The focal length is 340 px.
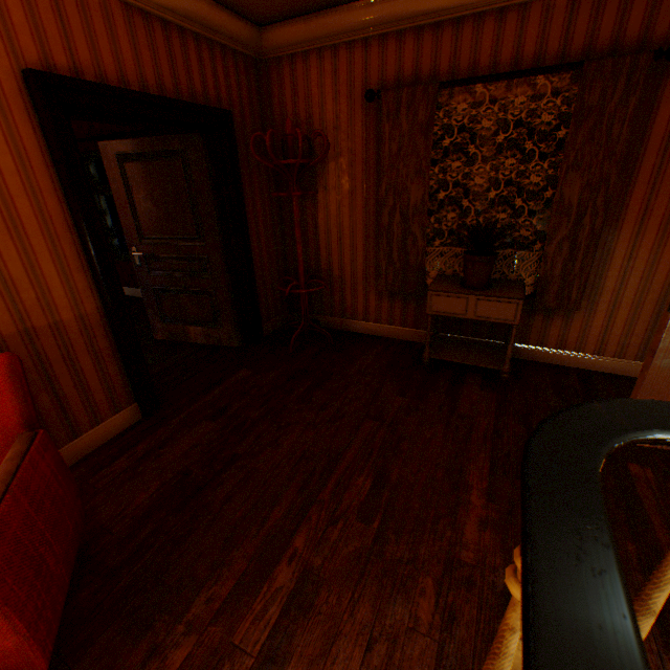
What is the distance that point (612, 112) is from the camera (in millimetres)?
2479

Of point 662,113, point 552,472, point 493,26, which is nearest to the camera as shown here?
point 552,472

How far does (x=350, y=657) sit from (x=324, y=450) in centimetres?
120

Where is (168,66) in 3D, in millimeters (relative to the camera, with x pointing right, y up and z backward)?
(-1319, 2121, -2646)

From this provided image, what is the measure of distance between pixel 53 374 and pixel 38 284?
60cm

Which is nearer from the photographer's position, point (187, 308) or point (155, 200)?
point (155, 200)

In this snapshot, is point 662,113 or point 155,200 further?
point 155,200

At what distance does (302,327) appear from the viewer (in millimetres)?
4027

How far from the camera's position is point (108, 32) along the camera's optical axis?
224cm

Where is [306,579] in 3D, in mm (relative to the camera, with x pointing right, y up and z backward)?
(-145, -1231, -1687)

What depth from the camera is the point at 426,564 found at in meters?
1.73

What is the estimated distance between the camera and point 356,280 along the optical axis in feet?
13.4

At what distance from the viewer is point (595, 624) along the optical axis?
454 mm

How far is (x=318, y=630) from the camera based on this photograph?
4.90 feet

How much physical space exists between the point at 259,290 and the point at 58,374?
2.21 metres

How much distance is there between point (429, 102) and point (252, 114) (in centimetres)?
183

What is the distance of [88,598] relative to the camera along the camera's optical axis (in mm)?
1646

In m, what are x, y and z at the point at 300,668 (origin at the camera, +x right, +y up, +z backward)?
(-0.14, -1.37, -1.38)

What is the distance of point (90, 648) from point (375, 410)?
6.98 ft

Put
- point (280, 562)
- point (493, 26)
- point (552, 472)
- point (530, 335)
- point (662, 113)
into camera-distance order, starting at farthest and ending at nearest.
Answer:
point (530, 335) > point (493, 26) > point (662, 113) > point (280, 562) > point (552, 472)

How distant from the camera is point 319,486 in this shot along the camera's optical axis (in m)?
2.20

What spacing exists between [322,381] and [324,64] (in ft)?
10.3

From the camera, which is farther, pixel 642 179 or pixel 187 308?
pixel 187 308
